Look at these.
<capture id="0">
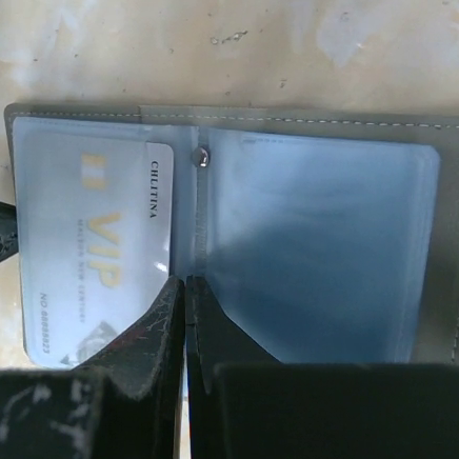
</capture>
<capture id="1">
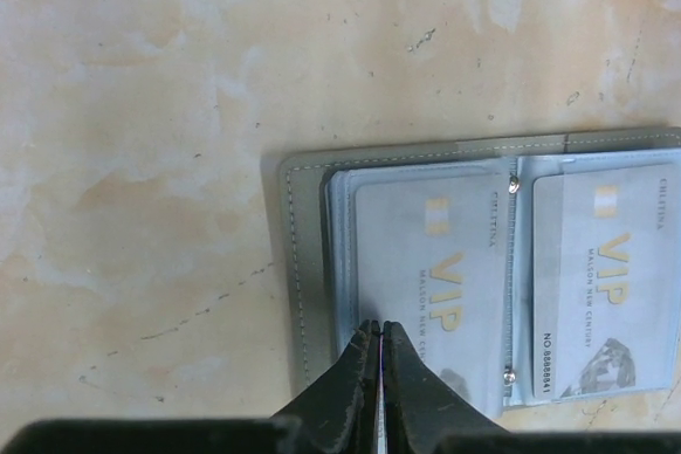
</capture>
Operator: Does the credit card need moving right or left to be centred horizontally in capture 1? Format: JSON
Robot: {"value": "left"}
